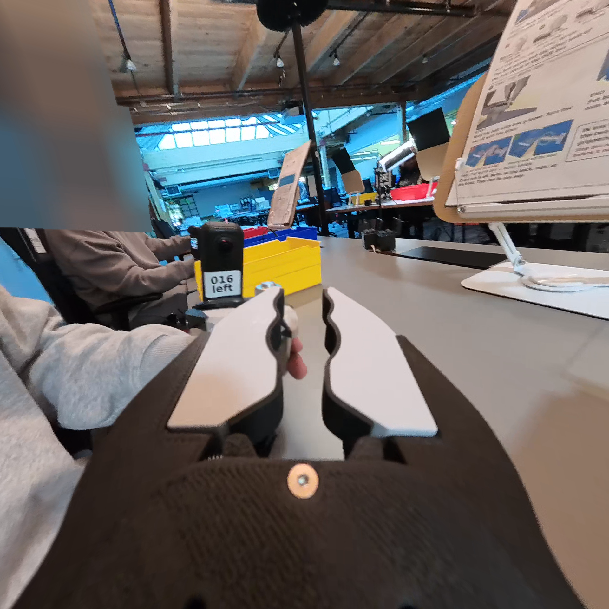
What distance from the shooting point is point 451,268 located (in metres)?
0.575

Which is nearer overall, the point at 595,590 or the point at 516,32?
the point at 595,590

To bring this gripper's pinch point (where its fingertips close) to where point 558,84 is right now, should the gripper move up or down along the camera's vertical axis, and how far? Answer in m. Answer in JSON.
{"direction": "up", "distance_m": 0.271}

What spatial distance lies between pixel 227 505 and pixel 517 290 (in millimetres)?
518

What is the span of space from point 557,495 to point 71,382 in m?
0.449

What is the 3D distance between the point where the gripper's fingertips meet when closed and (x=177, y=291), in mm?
1099

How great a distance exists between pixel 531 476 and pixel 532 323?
23.1cm

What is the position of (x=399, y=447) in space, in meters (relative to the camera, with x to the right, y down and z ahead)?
(0.023, 0.034, 0.061)

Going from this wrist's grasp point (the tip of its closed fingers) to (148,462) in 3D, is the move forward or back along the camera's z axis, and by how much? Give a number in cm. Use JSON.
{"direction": "back", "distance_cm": 8.9}

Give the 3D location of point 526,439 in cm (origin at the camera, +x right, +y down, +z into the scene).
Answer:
(17.5, 10.7, 20.2)

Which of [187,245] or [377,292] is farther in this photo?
[187,245]

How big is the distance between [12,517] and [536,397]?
0.429m

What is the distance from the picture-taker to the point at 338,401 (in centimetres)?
7.1

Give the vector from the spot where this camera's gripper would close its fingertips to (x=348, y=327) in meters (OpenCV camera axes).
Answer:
(0.017, 0.016, -0.046)

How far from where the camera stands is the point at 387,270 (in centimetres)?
64.9

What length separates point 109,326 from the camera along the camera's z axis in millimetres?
1021

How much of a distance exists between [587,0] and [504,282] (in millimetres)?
361

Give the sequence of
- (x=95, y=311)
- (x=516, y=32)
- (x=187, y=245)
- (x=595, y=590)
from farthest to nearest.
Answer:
(x=187, y=245) > (x=95, y=311) > (x=516, y=32) > (x=595, y=590)

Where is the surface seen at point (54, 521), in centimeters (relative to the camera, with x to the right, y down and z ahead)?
(-19.9, 17.3, 20.3)

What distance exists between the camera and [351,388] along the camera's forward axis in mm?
75

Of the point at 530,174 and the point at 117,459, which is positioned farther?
the point at 530,174

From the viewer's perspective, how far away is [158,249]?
4.022 ft

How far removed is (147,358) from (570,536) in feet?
1.219

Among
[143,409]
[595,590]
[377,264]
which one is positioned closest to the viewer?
[143,409]

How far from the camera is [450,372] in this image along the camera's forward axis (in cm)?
28.4

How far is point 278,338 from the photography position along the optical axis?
10.7cm

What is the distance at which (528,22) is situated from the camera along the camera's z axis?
36.7 cm
